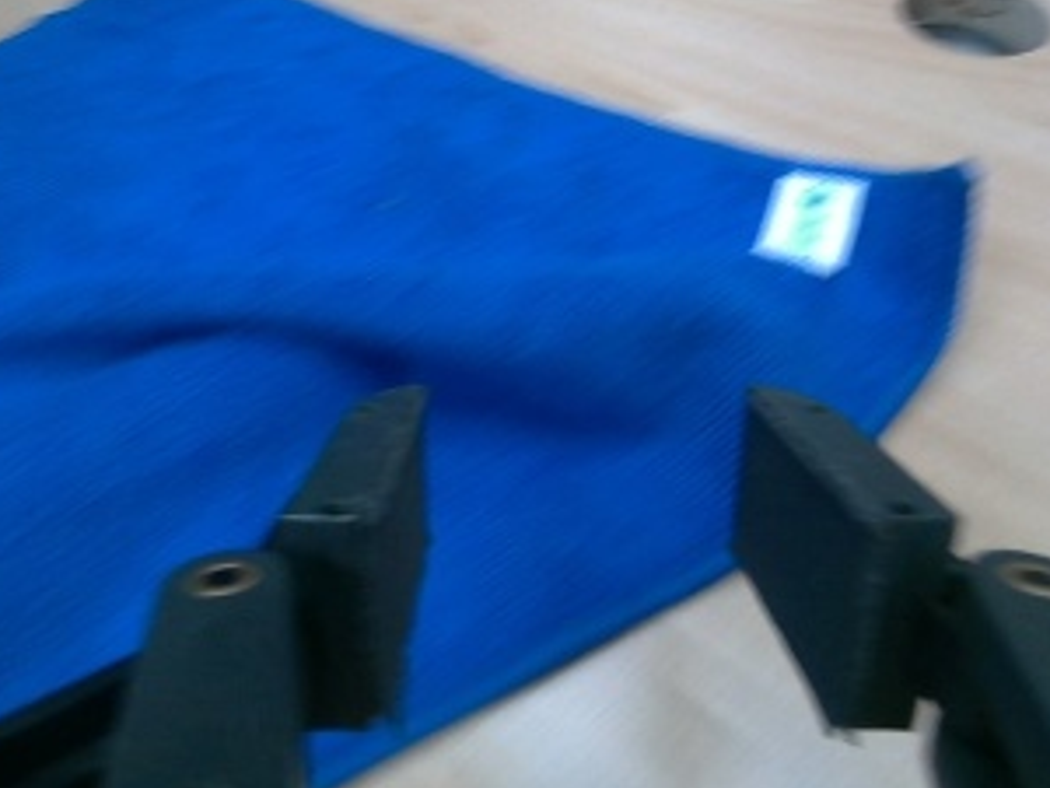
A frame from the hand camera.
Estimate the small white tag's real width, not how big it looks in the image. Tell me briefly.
2.4 cm or so.
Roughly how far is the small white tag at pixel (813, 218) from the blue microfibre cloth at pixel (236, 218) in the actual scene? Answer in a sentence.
I'd say 15.9 cm.
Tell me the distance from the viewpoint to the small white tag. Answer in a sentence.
Its depth is about 20.3 cm.
